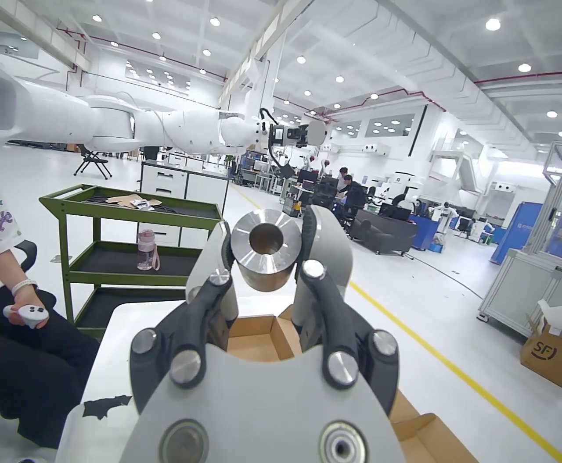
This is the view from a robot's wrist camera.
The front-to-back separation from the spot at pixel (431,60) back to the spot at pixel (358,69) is 1.62 m.
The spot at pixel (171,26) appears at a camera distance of 4.64 m.
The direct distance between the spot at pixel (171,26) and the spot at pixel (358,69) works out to 4.48 m.
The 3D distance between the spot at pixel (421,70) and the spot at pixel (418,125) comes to 2.82 m.
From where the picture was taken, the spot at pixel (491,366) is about 1.39 m away.
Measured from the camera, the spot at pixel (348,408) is 0.05 m away.
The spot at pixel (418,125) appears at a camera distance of 5.57 m.
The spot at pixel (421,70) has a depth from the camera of 3.24 m.
